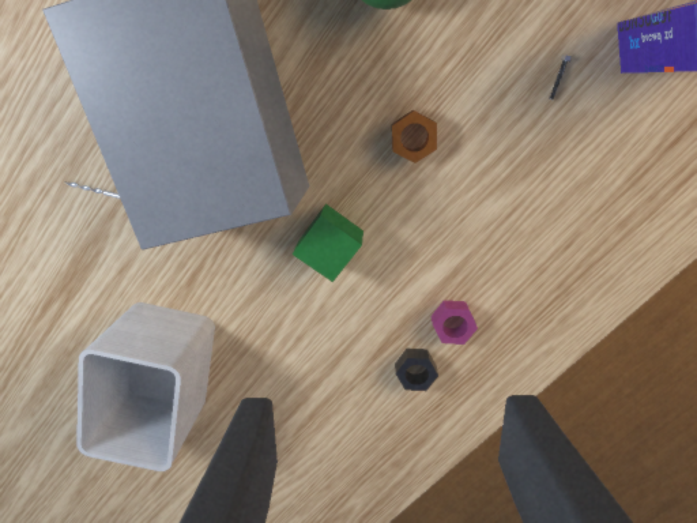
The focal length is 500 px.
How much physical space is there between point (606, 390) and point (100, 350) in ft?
4.558

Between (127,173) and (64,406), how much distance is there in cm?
29.5

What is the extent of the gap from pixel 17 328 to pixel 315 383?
10.89 inches

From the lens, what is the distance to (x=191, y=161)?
0.302 meters

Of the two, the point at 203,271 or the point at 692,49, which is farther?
the point at 203,271

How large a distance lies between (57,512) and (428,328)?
0.444 m

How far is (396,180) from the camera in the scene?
0.387 meters

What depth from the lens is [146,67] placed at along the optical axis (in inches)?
11.20

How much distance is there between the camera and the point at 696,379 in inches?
53.29

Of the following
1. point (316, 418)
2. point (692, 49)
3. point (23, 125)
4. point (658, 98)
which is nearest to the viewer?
point (692, 49)

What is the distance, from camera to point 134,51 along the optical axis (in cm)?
28.2

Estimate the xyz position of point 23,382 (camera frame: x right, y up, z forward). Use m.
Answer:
(-0.309, -0.115, 0.473)

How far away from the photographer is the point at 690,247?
392 mm

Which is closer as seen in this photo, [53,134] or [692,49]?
[692,49]

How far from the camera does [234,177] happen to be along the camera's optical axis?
0.304m

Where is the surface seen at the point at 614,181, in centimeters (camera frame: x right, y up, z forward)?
(20.3, 6.1, 37.8)

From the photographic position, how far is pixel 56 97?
38.0 cm
